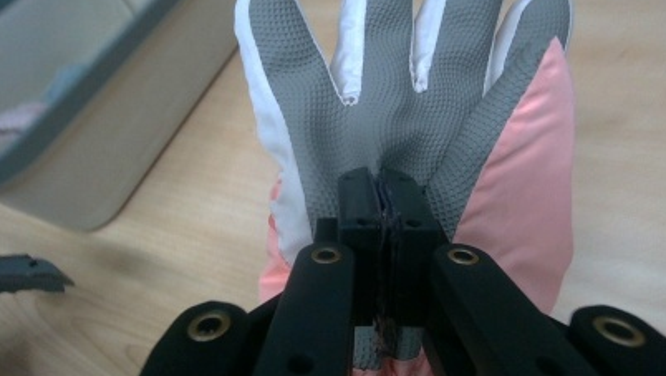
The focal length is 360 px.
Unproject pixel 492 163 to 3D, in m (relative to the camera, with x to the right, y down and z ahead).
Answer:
(0.047, -0.007, 0.105)

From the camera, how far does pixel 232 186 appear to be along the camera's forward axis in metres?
0.260

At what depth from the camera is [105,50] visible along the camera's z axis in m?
0.225

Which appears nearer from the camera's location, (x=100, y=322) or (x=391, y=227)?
(x=391, y=227)

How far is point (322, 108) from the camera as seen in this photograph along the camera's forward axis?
0.112 metres

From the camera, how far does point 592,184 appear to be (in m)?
0.201

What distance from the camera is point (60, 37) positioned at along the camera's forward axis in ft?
1.186

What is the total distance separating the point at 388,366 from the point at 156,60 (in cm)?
26.2

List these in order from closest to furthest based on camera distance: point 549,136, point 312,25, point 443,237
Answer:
point 443,237 < point 549,136 < point 312,25

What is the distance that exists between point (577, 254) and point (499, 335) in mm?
169

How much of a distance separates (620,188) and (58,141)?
1.060ft

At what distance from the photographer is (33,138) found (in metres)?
0.202

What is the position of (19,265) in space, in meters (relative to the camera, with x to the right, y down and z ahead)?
(-0.145, 0.036, 0.167)

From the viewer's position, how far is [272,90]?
108 mm

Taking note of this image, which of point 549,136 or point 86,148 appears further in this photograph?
point 86,148

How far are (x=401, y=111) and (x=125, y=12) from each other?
0.426 metres

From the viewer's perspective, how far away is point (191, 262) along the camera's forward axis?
23.6 cm

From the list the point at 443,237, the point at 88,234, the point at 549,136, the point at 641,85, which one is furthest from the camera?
the point at 88,234

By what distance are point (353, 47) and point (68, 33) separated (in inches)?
15.08

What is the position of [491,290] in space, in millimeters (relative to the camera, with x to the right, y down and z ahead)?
(27, 18, 61)

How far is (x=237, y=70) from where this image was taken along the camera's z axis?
1.074 ft

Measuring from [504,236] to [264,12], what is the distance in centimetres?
9.8
